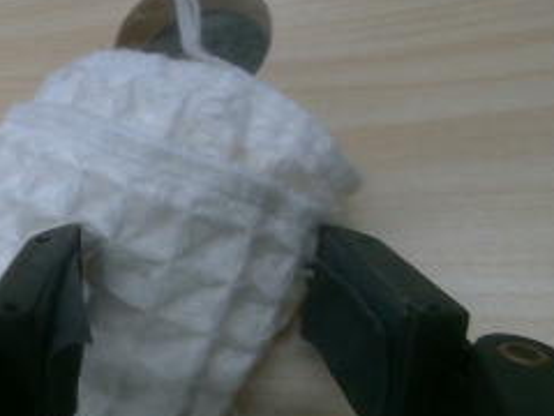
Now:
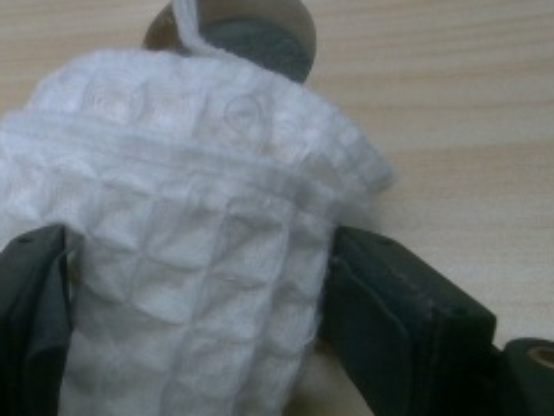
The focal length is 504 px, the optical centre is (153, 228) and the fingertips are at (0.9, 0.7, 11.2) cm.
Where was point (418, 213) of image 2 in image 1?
[391, 198]
